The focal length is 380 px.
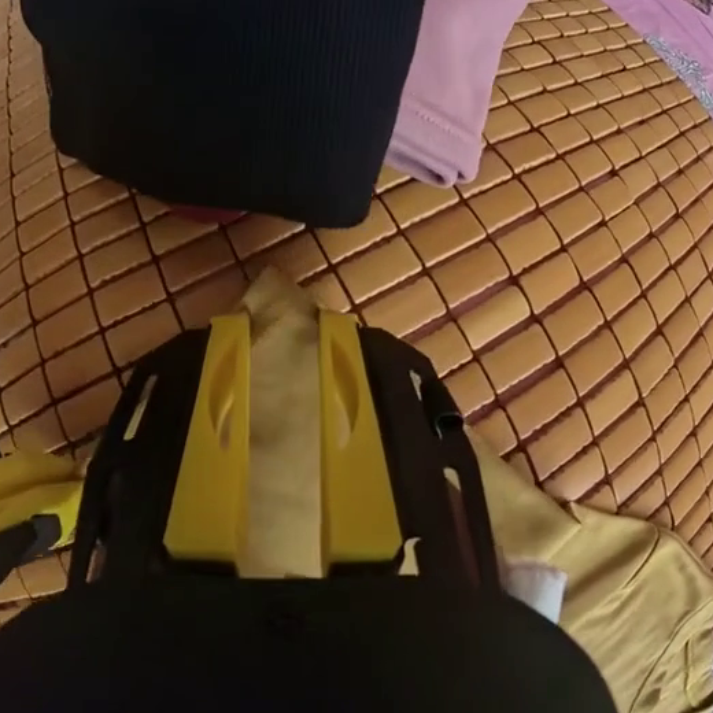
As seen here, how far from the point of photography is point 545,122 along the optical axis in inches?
6.35

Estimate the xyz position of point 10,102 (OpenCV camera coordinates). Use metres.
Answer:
(-0.212, -0.159, 0.140)

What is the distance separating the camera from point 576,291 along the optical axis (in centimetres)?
14.9

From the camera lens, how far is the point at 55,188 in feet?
0.445

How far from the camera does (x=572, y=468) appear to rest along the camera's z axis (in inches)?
5.54

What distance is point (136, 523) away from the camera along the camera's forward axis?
0.058m

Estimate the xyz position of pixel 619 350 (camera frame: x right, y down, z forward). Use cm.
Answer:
(11.4, 0.0, 14.9)

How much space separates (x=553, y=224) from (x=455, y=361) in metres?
0.077

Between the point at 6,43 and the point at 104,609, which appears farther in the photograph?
the point at 6,43

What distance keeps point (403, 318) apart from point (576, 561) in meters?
0.124

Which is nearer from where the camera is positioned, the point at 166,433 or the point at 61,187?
the point at 166,433

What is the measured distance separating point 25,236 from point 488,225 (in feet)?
0.695

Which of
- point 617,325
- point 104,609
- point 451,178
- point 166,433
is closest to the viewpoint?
point 104,609

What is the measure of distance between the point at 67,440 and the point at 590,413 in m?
0.210

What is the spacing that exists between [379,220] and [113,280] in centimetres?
11.2

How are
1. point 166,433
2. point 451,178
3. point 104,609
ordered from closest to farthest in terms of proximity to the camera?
point 104,609 < point 166,433 < point 451,178

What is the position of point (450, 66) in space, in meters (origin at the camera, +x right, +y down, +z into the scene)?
(0.039, -0.103, 0.114)

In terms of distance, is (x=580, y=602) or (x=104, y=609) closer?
(x=104, y=609)

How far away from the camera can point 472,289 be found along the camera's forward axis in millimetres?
145

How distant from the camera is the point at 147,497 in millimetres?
62

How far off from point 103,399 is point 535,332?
6.71 inches

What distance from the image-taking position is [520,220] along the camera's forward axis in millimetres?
151

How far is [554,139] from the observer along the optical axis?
0.524ft
